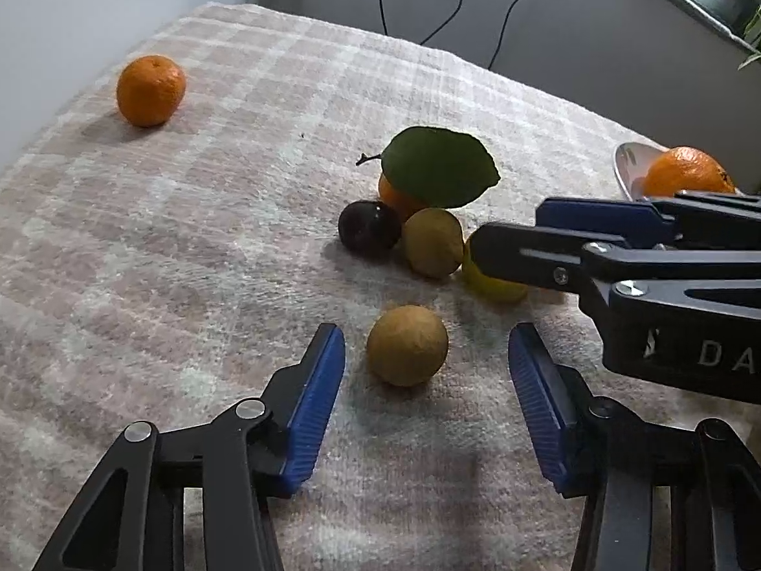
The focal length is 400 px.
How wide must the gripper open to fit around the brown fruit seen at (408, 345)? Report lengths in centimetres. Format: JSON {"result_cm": 2.6}
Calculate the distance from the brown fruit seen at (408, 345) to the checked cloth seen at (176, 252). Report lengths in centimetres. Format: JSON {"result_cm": 9.2}
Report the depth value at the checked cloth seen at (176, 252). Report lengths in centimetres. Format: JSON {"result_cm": 12.7}
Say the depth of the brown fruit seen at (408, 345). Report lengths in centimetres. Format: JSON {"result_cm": 11.5}
